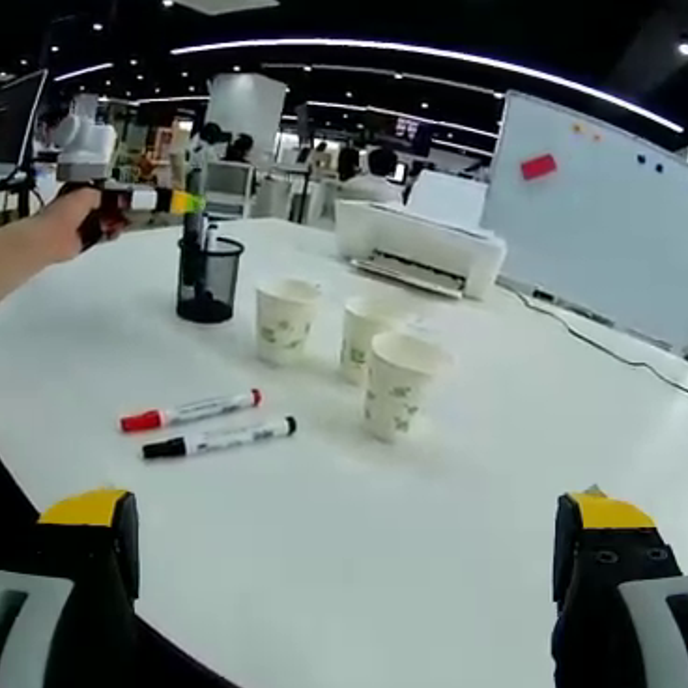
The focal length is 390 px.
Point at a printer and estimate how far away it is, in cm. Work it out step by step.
Pixel: (438, 257)
Opposite edges: (338, 229), (498, 271)
Size in pixels = sqrt((498 - 338)**2 + (271 - 229)**2) = 165 px
True size ~ 41.2 cm
Distance from the camera = focal length * true size / size in pixels = 390 * 41.2 / 165 = 97.4 cm
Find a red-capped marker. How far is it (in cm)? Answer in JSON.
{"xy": [217, 406], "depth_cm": 33.4}
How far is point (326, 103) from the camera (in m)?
5.06
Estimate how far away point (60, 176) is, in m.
0.32
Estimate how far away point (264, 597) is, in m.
0.18
